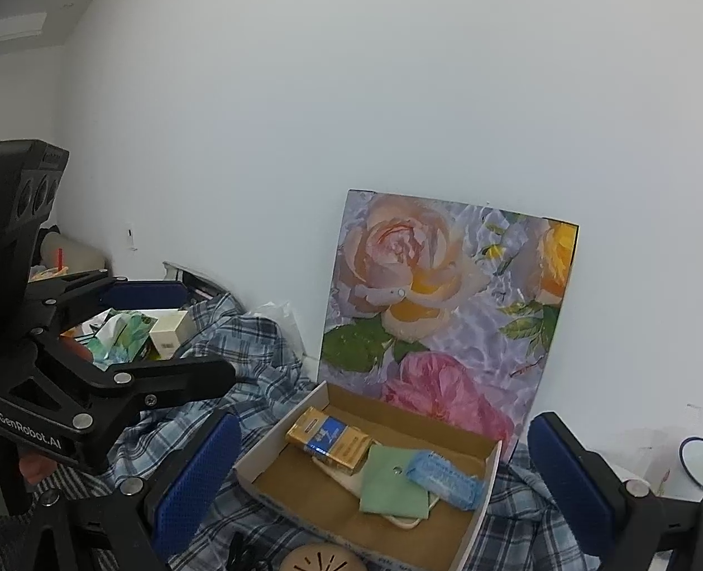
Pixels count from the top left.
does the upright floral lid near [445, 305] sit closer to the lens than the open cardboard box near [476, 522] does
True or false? false
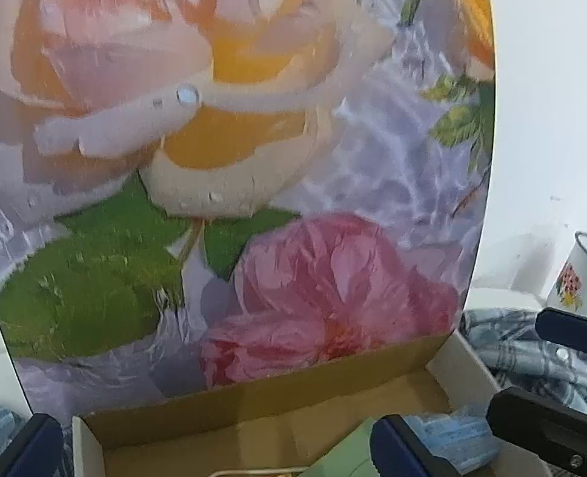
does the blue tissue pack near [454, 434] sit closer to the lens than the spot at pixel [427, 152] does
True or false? true
